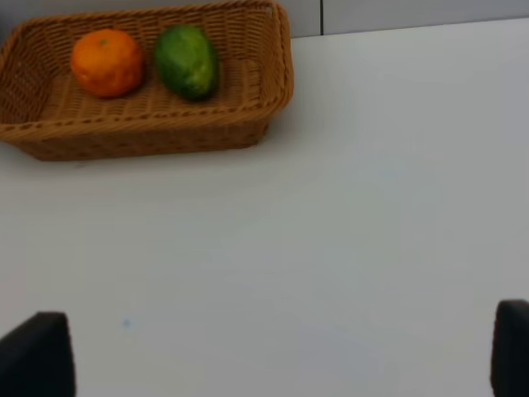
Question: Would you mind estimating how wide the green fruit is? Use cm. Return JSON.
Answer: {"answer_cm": 6.2}

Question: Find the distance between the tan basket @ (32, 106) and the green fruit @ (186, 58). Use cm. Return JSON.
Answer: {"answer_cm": 17.2}

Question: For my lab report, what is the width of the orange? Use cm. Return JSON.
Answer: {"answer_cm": 7.3}

